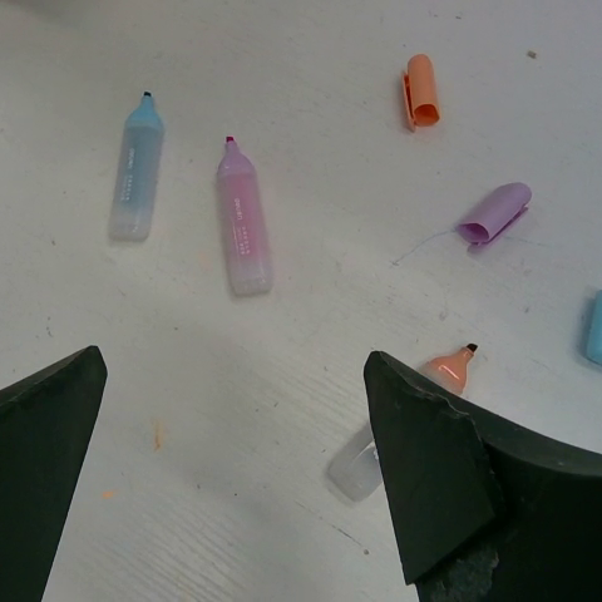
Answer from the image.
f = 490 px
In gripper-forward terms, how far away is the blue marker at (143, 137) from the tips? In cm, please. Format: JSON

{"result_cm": 19.5}

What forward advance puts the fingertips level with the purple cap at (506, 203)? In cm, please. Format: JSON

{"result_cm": 13.7}

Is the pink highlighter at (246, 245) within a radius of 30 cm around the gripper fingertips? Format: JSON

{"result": true}

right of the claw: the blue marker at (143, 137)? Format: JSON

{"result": false}

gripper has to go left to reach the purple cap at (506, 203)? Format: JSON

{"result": false}

